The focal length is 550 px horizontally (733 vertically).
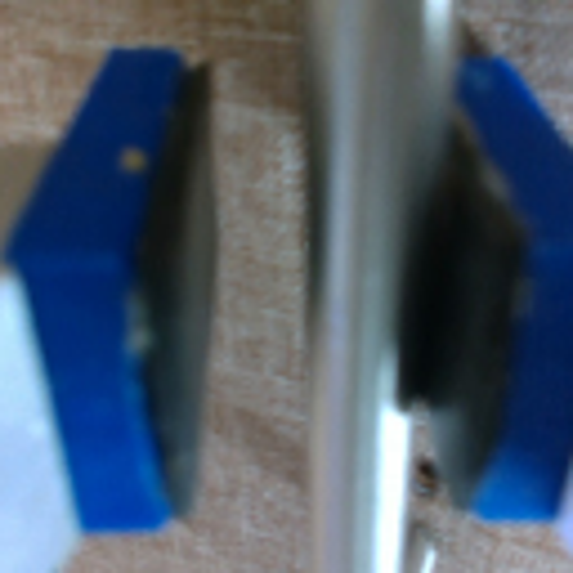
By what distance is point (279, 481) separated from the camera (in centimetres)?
11.5

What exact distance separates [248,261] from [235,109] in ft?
0.065

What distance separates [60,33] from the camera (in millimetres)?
86

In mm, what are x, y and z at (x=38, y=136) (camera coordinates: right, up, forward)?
(-43, 19, 96)

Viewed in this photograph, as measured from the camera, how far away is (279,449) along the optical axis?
0.111m

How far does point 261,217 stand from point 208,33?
2.2 centimetres

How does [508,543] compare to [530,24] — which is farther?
[508,543]

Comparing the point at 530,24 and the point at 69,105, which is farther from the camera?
the point at 69,105

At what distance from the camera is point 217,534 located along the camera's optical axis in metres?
0.131

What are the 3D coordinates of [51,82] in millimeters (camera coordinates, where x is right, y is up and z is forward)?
(-38, 24, 90)

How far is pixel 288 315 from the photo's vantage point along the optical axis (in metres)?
0.095

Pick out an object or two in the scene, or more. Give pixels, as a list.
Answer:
- topmost drawer handle [360,270]

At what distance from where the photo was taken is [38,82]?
0.091 m

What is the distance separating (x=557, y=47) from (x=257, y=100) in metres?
0.039

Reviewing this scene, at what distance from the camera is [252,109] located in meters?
0.080

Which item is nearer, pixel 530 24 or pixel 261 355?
pixel 530 24

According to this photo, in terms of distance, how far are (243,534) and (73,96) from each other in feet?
0.262

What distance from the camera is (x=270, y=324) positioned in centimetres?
9.7
